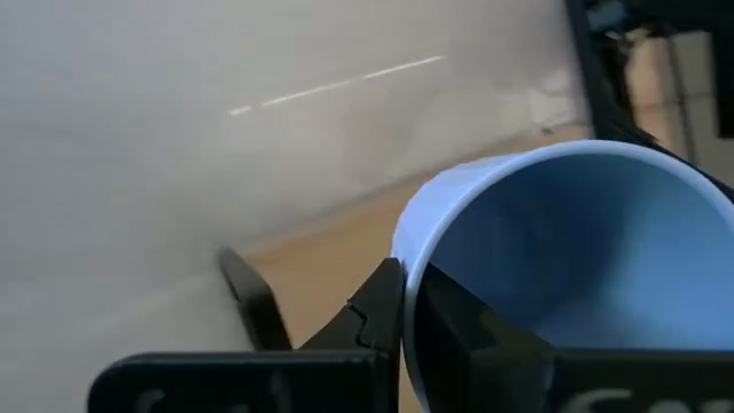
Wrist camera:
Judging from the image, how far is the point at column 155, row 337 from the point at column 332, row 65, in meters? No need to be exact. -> 0.29
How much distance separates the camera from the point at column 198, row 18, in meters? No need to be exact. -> 0.31
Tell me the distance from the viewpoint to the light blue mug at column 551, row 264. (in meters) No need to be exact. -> 0.14
